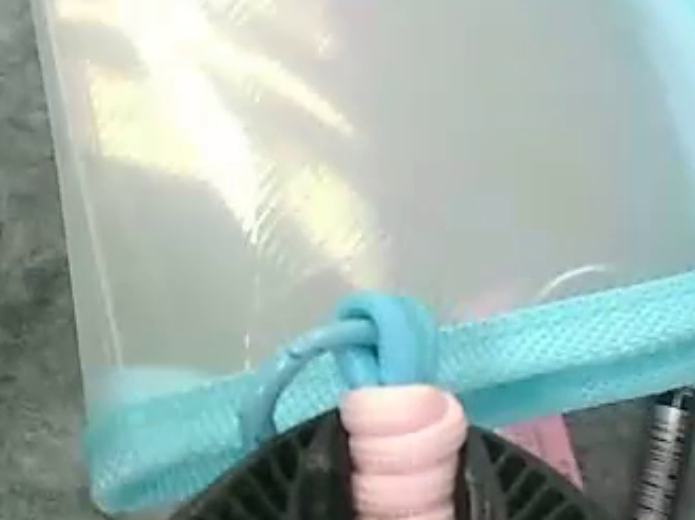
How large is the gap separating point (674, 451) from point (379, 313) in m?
0.121

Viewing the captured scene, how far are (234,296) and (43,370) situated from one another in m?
0.044

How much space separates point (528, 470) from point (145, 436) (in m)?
0.068

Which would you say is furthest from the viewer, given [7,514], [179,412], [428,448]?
[7,514]

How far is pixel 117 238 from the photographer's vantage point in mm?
225

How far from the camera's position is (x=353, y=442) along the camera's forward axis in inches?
4.98

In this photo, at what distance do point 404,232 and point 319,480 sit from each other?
113 millimetres

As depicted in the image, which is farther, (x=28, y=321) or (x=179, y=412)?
(x=28, y=321)

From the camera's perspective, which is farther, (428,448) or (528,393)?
(528,393)

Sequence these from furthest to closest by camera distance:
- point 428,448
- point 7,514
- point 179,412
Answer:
point 7,514
point 179,412
point 428,448

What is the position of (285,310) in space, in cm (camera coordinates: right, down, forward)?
(-1.4, 1.2, 22.0)

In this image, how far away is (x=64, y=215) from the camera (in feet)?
0.738

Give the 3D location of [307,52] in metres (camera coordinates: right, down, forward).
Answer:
(-0.009, -0.049, 0.230)

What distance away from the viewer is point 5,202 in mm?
225

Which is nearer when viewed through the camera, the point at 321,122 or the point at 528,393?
the point at 528,393

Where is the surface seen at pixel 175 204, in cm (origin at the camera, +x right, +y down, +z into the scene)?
(-3.9, -1.2, 22.5)

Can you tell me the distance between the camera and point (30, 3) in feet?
0.757

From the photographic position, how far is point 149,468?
155 mm

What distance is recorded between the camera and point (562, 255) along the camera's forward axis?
0.223 meters

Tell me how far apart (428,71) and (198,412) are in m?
0.112

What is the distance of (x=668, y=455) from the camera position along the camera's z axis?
0.731 ft

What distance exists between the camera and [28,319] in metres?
0.222
